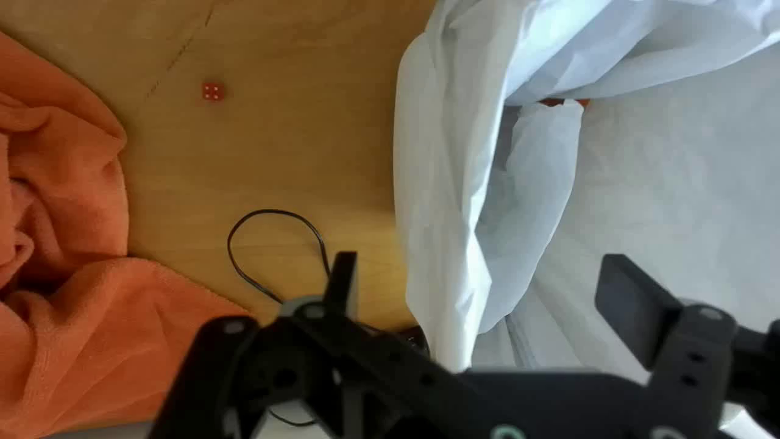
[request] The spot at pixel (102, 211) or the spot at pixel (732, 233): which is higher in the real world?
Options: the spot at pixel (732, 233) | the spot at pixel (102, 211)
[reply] the spot at pixel (732, 233)
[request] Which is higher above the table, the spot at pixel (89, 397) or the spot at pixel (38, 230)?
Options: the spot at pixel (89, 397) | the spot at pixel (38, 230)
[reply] the spot at pixel (89, 397)
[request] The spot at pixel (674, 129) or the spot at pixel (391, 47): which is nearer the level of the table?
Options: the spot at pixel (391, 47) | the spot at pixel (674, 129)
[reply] the spot at pixel (391, 47)
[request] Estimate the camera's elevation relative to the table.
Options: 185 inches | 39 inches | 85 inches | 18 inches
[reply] 18 inches
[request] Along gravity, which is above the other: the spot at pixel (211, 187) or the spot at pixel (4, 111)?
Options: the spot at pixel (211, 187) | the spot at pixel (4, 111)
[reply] the spot at pixel (4, 111)
